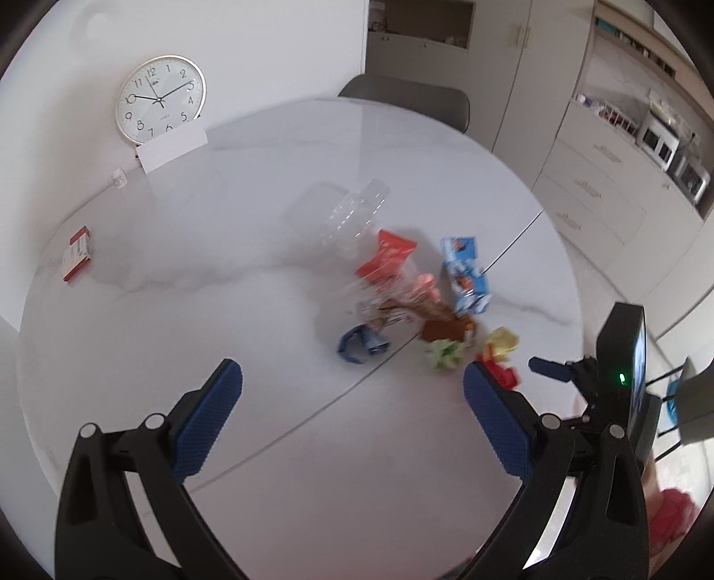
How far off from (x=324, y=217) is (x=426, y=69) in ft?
7.06

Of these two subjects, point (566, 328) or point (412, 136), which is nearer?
point (566, 328)

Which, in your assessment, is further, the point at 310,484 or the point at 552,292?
the point at 552,292

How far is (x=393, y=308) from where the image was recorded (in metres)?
0.28

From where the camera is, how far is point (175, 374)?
0.873 feet

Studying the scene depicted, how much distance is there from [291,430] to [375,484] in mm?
100

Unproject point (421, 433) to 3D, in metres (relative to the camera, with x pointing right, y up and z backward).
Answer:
(0.072, -0.148, -0.249)

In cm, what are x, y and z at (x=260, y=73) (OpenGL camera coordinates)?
(-27.4, 65.4, -60.0)

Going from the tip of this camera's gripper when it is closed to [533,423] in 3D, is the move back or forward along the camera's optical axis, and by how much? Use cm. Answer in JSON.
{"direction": "back", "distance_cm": 6.5}

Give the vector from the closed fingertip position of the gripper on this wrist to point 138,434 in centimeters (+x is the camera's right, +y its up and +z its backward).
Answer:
(-6.3, -0.8, 7.6)

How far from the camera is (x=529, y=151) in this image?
4.700 ft

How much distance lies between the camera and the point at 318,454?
0.768ft

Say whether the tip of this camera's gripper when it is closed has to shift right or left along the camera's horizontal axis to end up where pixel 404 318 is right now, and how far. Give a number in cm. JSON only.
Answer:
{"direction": "right", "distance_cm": 6.3}

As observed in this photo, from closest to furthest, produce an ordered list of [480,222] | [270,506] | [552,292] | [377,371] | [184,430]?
1. [184,430]
2. [270,506]
3. [377,371]
4. [552,292]
5. [480,222]

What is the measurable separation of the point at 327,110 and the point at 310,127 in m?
0.15

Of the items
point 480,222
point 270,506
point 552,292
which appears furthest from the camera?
point 480,222

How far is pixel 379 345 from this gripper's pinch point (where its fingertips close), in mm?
148

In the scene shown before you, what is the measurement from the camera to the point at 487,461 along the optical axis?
22.7 cm

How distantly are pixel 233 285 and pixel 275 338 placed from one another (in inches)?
3.95

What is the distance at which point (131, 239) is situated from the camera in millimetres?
388

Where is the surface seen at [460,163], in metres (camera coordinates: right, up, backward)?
(0.254, 0.295, -0.554)

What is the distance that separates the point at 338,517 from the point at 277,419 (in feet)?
0.39

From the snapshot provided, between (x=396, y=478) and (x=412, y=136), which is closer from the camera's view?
(x=396, y=478)

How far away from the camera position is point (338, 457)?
9.21 inches

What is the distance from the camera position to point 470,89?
4.855ft

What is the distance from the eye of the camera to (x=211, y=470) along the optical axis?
0.696 ft

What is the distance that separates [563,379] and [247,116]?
3.169ft
